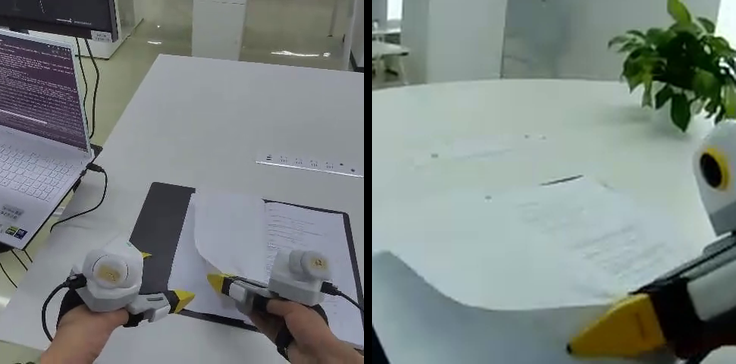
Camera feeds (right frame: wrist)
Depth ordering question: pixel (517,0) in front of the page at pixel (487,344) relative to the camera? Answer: no
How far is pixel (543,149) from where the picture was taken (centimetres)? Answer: around 66.0 cm
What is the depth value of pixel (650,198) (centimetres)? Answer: around 55.0 cm
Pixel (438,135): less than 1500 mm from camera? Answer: yes
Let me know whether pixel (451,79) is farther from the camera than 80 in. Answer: yes
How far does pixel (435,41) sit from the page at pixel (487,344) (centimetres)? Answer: around 283.9 cm
